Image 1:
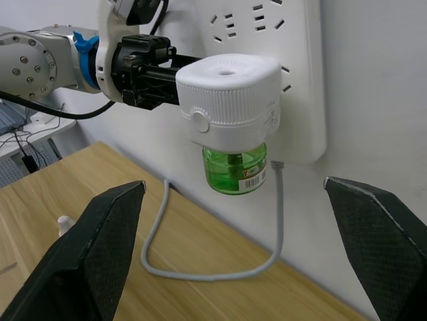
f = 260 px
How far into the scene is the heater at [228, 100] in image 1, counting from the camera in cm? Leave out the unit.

13.9

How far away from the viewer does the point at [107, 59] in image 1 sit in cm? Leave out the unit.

21.9

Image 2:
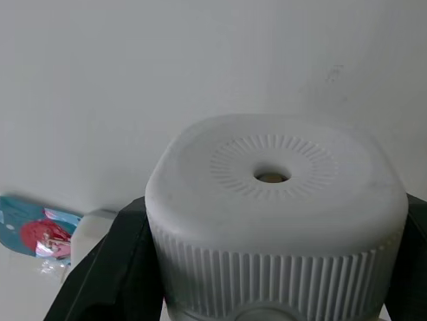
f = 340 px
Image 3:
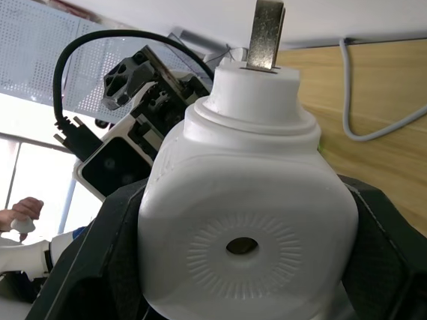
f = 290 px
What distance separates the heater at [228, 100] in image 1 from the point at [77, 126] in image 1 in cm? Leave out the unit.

90.9

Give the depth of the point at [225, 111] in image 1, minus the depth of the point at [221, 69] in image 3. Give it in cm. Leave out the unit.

7.0

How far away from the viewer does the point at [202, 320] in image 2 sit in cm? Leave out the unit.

7.2

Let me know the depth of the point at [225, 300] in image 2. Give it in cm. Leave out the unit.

6.7

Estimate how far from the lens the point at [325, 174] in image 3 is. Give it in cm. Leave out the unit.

6.9

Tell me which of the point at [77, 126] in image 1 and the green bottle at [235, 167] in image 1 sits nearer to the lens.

green bottle at [235, 167] in image 1

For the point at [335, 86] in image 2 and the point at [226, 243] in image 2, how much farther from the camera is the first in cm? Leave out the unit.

11.3

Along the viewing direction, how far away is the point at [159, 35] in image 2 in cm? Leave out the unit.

17.3

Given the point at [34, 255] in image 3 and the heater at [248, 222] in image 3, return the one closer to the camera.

heater at [248, 222] in image 3

